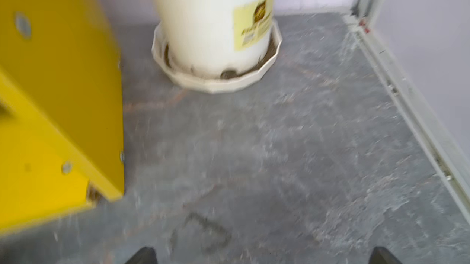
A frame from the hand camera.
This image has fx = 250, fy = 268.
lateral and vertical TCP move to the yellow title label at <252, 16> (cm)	0.6 to the left; 6.2 up
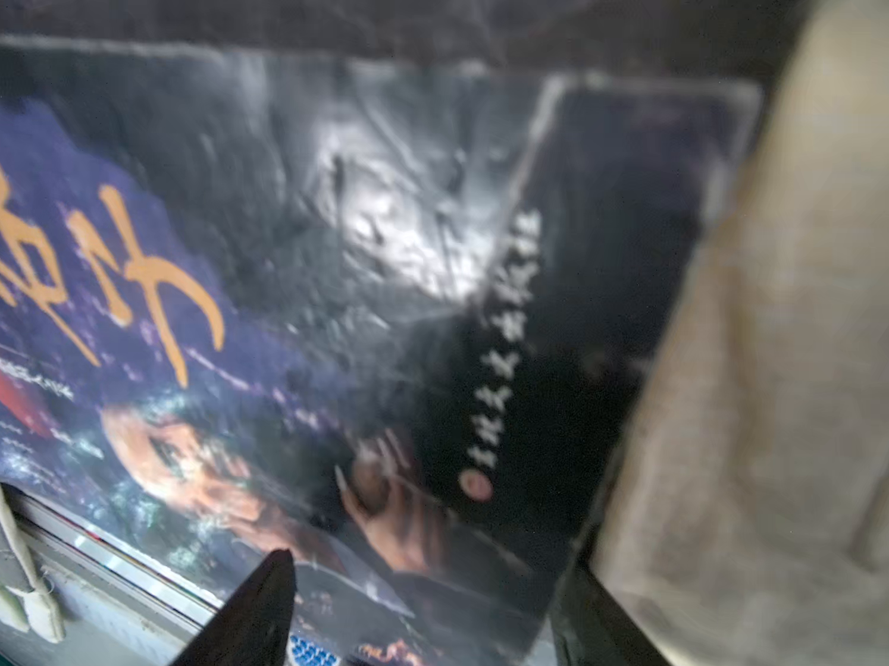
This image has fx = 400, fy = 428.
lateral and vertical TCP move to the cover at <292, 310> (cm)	2.0 to the left; 6.2 up
